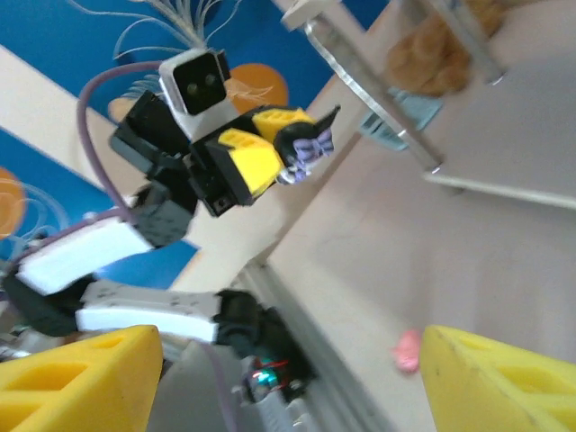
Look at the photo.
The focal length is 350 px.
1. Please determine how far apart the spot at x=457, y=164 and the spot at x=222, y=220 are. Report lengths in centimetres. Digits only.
54.3
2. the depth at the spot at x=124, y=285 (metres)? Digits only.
0.538
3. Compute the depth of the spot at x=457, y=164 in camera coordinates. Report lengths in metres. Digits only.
0.467
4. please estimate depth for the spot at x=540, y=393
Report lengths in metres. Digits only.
0.060
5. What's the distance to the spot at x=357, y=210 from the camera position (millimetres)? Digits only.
689
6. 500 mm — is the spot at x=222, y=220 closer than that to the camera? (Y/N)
N.
